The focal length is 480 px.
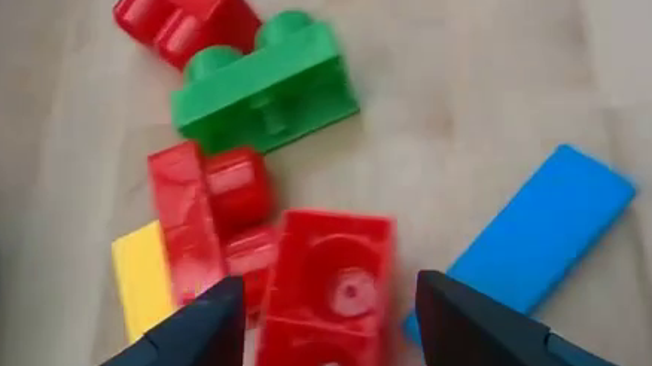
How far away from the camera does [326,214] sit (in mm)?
135

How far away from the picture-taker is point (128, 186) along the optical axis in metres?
0.201

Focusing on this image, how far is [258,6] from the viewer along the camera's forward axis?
8.75 inches

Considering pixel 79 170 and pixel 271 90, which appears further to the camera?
pixel 79 170

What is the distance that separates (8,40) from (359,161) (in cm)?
21.7

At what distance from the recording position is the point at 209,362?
0.071 m

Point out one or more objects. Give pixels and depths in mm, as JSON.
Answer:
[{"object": "blue bar", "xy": [532, 231], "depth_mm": 143}, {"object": "red brick", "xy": [325, 331], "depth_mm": 123}, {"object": "green brick", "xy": [267, 85], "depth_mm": 165}, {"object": "table", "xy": [518, 37], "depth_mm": 185}, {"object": "yellow block", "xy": [142, 275], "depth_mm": 167}]

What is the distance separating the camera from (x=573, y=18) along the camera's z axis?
0.183 meters

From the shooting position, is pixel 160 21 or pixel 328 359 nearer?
pixel 328 359

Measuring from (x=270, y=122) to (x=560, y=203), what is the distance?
0.325ft

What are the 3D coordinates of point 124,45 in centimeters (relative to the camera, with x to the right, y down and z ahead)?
(-10.0, -6.8, 23.4)

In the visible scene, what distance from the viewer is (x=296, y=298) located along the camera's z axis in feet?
0.439

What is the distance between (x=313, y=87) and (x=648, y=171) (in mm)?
109

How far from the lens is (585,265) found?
150mm

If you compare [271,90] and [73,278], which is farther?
[73,278]

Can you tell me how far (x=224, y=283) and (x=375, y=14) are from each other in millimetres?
145

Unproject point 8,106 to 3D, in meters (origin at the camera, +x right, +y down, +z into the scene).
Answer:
(-0.165, -0.040, 0.239)

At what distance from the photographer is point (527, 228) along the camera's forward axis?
14.4cm
